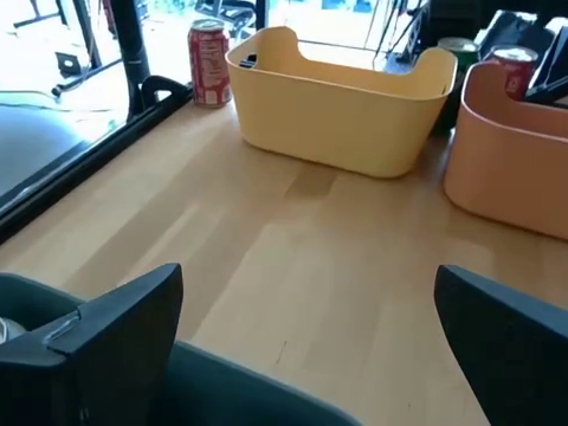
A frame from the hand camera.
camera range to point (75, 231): 41 centimetres
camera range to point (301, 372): 30 centimetres
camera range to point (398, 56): 82 centimetres
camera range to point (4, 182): 195 centimetres
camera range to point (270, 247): 40 centimetres
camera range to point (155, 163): 51 centimetres
